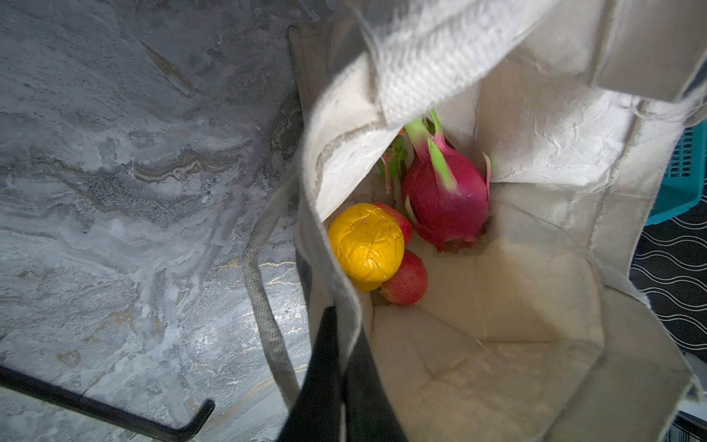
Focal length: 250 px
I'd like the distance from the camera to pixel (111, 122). 20.9 centimetres or so.
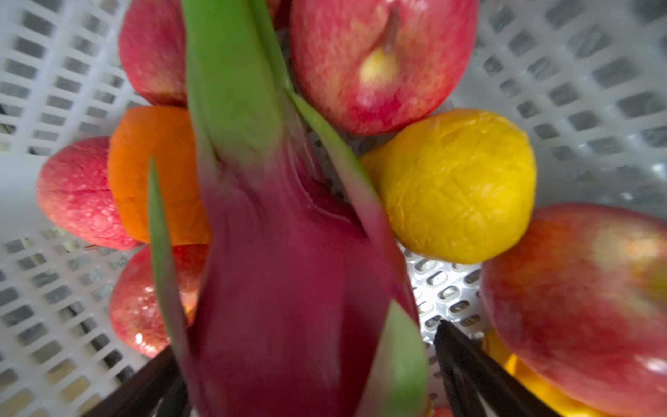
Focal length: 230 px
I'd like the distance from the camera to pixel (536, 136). 9.5 centimetres or so.
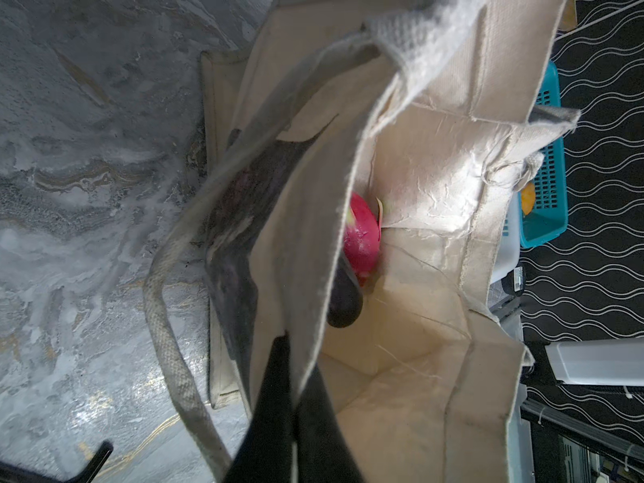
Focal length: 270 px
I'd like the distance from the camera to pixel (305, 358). 7.8 centimetres or so.
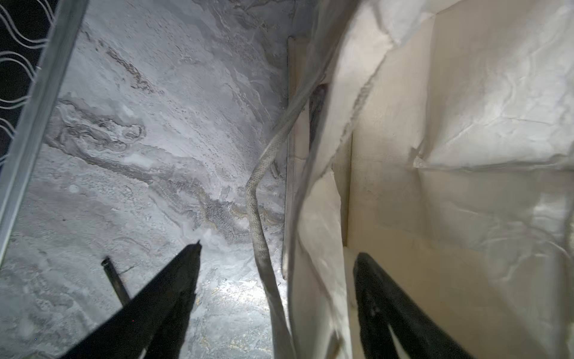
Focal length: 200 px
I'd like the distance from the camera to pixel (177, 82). 27.0 centimetres or so.
